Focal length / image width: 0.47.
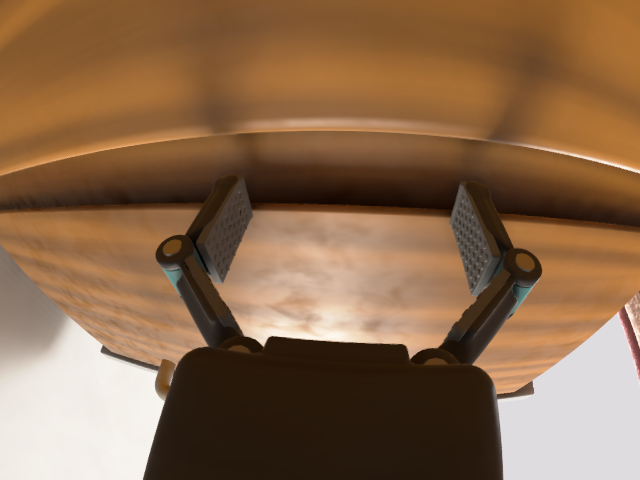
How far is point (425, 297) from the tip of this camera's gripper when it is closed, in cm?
9.7

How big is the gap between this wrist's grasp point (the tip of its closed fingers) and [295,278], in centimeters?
7.5

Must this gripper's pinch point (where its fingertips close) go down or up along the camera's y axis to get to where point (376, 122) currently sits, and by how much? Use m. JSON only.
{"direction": "up", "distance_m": 0.024}

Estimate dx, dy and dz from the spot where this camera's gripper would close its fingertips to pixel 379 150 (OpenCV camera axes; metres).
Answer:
(0.014, -0.022, 0.001)

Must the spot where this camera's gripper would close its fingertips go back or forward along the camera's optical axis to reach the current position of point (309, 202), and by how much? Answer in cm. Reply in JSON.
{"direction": "forward", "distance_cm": 2.9}

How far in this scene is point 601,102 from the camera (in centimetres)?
7.4

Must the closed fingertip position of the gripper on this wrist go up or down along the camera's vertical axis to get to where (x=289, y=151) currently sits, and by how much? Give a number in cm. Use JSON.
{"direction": "up", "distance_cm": 2.3}

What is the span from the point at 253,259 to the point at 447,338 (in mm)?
127

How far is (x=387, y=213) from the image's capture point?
141 mm

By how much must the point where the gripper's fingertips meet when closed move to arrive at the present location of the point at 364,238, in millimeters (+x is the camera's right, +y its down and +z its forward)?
(9, 19, 21)

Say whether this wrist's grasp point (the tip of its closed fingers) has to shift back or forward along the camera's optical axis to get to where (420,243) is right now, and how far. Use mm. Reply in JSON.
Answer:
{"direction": "forward", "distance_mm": 19}

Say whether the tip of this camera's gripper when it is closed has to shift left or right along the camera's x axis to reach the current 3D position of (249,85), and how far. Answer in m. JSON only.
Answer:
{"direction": "left", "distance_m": 0.039}

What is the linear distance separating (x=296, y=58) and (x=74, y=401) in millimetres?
814

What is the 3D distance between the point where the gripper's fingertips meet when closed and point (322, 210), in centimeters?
1.7

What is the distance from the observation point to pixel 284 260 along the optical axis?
6.91 inches

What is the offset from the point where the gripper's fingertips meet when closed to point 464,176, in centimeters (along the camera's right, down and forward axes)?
(5.9, -1.3, 0.4)

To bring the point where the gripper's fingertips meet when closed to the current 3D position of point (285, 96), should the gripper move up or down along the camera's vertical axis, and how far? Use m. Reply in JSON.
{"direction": "up", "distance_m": 0.032}

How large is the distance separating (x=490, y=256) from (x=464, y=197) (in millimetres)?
35

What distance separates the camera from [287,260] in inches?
6.90

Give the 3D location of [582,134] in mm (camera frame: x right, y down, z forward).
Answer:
(110, -44, 87)
